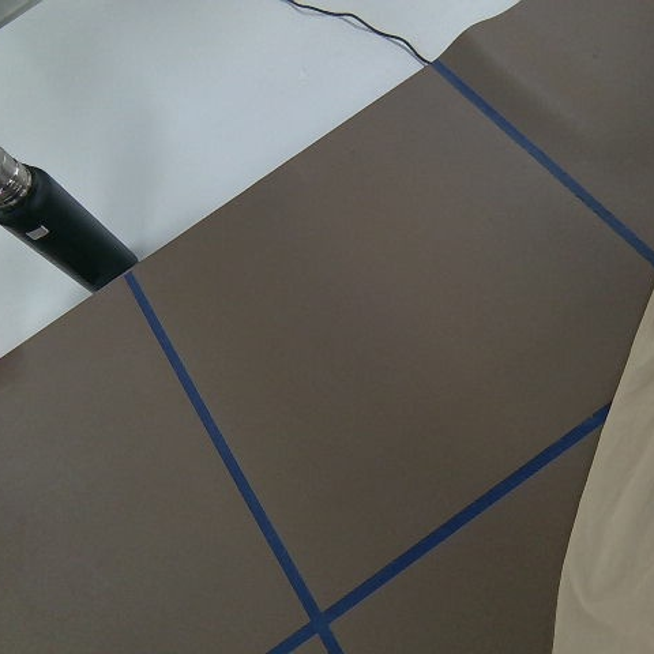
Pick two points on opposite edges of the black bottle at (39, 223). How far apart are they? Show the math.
Real size ≈ 6.9 cm
Endpoints: (23, 242), (68, 192)
Size in the image = √((68 - 23)² + (242 - 192)²) = 67 px
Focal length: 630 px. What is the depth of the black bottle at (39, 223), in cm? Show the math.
Distance = focal length · real size / size in the image = 630 · 6.9 / 67 = 64.9 cm
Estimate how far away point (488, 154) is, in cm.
62.7
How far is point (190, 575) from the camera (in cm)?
53.1
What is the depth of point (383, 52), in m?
0.85
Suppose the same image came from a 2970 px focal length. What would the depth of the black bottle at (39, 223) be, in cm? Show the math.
Distance = focal length · real size / size in the image = 2970 · 6.9 / 67 = 305.9 cm
